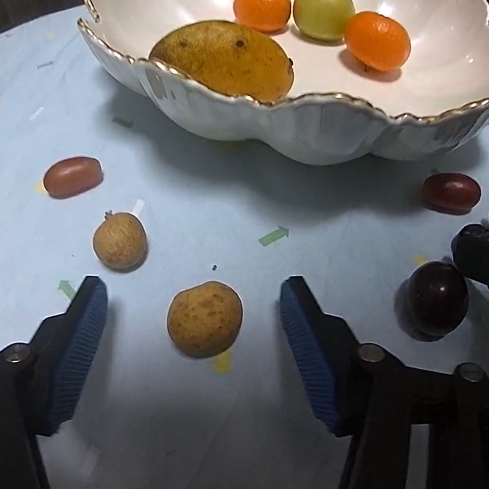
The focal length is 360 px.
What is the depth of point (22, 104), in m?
0.237
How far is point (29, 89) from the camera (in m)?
0.250
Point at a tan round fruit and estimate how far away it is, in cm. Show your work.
Position in the image: (203, 318)
Opposite edges: (168, 334), (242, 307)
Span in the image = √((242 - 168)² + (334 - 307)²) = 79 px
True span ≈ 2.7 cm
Distance from the camera = focal length · true span / span in the image = 360 · 2.7 / 79 = 12.3 cm
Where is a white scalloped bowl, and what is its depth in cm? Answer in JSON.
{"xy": [315, 137], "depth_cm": 12.1}
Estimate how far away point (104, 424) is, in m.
0.106
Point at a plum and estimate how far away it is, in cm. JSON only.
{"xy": [436, 299], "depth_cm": 10.4}
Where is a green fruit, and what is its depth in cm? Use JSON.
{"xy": [322, 10], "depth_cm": 22.4}
